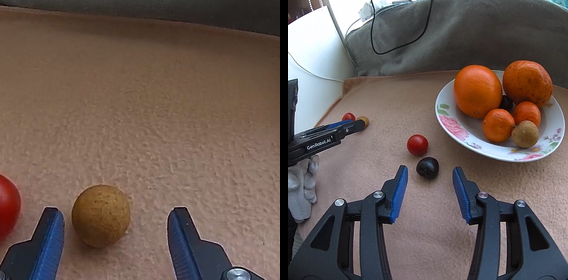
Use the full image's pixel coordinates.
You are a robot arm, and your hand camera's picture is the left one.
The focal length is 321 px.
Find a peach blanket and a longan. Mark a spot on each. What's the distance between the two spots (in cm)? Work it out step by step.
Peach blanket: pixel (122, 111), depth: about 18.9 cm
Longan: pixel (101, 215), depth: about 12.2 cm
Offset across the image: about 4.6 cm
Depth offset = 18.9 - 12.2 = 6.7 cm
Total distance = sqrt(offset across the image^2 + depth offset^2) = sqrt(4.6^2 + 6.7^2) = 8.1 cm
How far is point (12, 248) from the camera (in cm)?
9.0
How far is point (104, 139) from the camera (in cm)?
17.2
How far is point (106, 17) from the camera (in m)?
0.243
